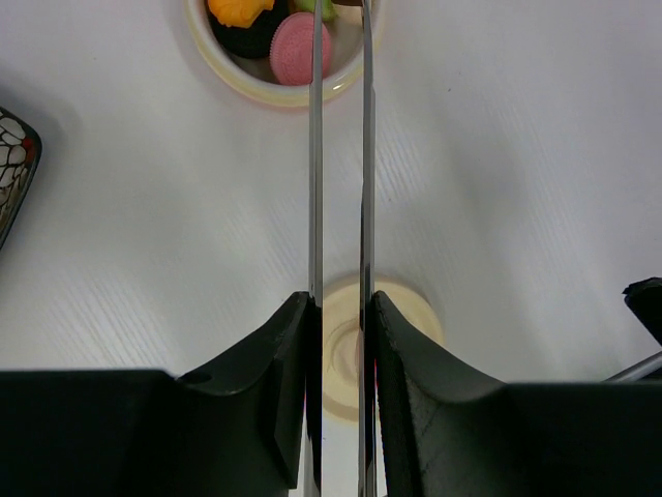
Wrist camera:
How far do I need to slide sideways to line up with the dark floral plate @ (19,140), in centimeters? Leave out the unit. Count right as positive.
-19.1
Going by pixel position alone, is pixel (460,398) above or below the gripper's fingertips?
below
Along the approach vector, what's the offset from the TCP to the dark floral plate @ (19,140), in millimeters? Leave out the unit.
119
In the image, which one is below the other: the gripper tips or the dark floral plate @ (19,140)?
the gripper tips
